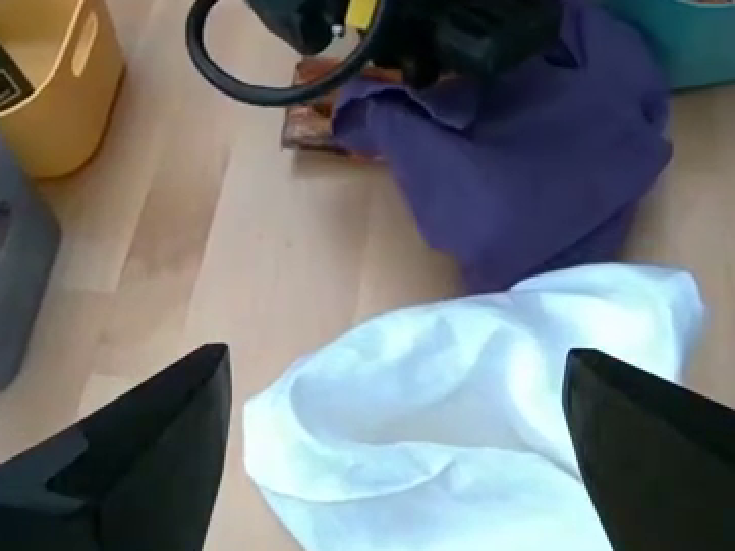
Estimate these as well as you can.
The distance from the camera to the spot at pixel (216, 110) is 17 inches.
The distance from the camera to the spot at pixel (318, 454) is 10 inches.
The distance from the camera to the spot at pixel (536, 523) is 10 inches.
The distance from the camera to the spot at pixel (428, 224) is 12 inches.
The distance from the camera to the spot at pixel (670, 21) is 14 inches.
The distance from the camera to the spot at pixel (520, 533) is 10 inches.
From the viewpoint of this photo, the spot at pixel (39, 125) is 14 inches away.
